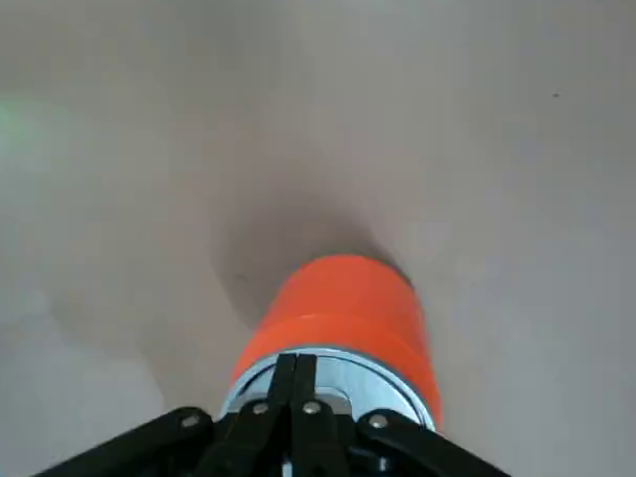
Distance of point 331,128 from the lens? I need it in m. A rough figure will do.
0.44 meters
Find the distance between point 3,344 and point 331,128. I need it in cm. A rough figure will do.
55 centimeters
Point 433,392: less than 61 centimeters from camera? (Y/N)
Y
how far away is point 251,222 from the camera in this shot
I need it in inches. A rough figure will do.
19 inches
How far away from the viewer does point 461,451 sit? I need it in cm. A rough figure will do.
9 centimeters
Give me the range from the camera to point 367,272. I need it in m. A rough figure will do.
0.41 meters
